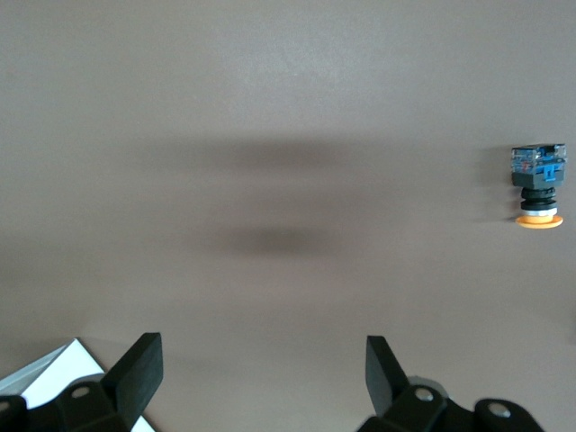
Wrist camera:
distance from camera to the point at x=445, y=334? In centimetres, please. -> 42.0 cm
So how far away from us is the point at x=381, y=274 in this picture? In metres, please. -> 0.397 m
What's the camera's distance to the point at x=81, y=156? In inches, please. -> 14.2 in
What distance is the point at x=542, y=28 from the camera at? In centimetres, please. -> 31.6 cm
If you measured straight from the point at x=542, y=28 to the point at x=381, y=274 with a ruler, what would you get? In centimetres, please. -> 28.2 cm
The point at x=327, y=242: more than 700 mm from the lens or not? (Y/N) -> N
